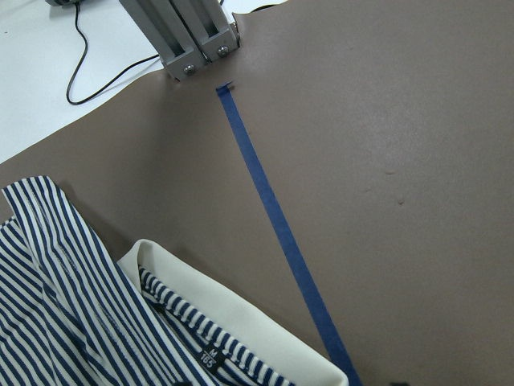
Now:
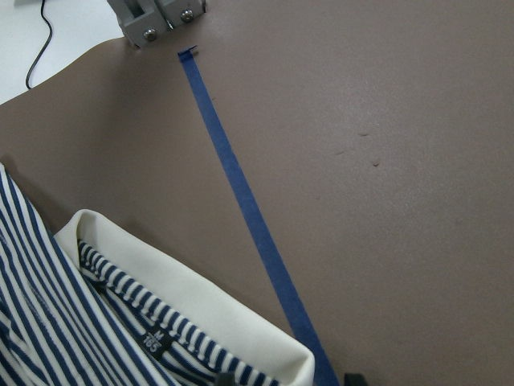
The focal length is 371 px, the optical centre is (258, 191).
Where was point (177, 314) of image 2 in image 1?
[228, 335]
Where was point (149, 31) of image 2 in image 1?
[189, 67]
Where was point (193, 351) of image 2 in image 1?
[244, 368]
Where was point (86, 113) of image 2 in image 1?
[134, 143]
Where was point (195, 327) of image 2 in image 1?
[245, 348]
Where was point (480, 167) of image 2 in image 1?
[497, 208]
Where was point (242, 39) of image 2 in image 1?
[275, 74]
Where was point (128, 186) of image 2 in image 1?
[176, 215]
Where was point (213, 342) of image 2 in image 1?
[261, 362]
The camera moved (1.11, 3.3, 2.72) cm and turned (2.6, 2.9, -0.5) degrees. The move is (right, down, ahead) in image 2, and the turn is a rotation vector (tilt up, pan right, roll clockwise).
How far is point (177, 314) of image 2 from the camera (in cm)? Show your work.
Match in image 1: (228, 335)
Lens distortion: small
Corrected for the turn = (228, 335) rotated by (-2.6, -2.9, 0.5) degrees = (207, 355)
Shift in y = 355 - 314 = 41 px
Pixels from centre = 355 - 191 = 164 px
Depth = (focal length * move down - pixels from centre * move ahead) / shift = (371 * 3.3 - 164 * 2.72) / 41 = (1224.3 - 446.08) / 41 = 778.22 / 41 = 19.0 cm
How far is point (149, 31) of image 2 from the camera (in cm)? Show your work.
Match in image 1: (189, 67)
Lens distortion: small
Corrected for the turn = (189, 67) rotated by (-2.6, -2.9, 0.5) degrees = (172, 84)
Shift in y = 84 - 31 = 53 px
Pixels from centre = 84 - 191 = -107 px
Depth = (focal length * move down - pixels from centre * move ahead) / shift = (371 * 3.3 - (-107) * 2.72) / 53 = (1224.3 - (-291.04)) / 53 = 1515.34 / 53 = 28.6 cm
